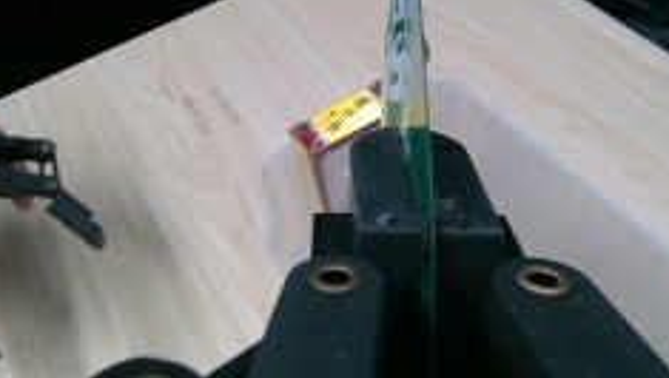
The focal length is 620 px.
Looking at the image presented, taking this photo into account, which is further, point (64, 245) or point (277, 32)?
point (277, 32)

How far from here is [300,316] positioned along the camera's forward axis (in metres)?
0.07

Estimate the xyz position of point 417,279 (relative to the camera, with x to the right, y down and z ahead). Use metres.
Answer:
(0.010, 0.011, 0.079)

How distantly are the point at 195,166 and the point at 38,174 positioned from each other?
0.13 m

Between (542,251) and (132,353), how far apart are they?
0.847 feet

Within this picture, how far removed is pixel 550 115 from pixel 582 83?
0.04 meters

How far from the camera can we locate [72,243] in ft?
1.48

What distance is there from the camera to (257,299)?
0.40 metres

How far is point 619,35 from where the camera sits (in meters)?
0.50

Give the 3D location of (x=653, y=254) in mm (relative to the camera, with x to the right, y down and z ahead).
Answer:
(150, 31, 293)

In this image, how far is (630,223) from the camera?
297 mm

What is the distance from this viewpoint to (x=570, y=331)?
6.2 centimetres

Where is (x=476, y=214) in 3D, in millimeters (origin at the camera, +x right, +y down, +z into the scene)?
(19, 3, 81)

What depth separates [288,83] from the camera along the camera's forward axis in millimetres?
518

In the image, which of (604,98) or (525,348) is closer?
(525,348)

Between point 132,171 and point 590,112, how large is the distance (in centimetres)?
35.2

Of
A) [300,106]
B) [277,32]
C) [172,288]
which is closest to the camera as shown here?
[172,288]

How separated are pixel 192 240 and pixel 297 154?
14.5cm

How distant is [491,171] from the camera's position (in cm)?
38.2

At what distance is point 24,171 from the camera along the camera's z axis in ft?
1.19

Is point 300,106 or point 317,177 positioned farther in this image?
point 300,106

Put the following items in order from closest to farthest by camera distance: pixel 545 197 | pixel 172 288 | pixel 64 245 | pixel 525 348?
pixel 525 348
pixel 545 197
pixel 172 288
pixel 64 245
